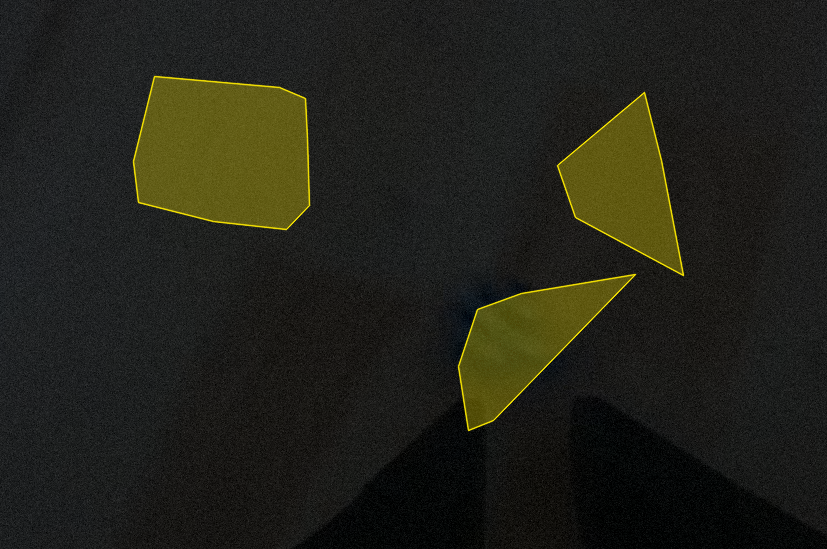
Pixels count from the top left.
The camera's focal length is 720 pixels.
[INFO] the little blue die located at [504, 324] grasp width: 1.8 cm
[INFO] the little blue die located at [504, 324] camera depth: 11.2 cm
